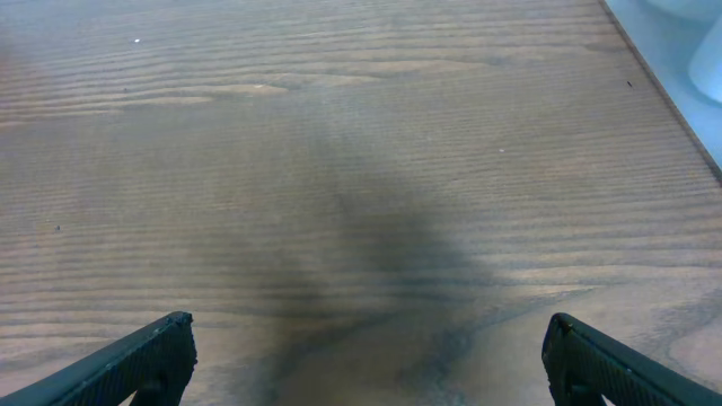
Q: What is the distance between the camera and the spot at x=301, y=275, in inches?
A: 8.4in from the camera.
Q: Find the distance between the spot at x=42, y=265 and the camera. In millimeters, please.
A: Close to 229mm.
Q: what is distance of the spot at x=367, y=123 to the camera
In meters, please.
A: About 0.267m from the camera.
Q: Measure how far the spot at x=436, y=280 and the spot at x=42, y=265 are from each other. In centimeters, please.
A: Close to 24.5cm.
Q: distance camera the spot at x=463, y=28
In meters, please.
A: 0.312m or so.
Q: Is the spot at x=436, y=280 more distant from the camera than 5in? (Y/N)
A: Y
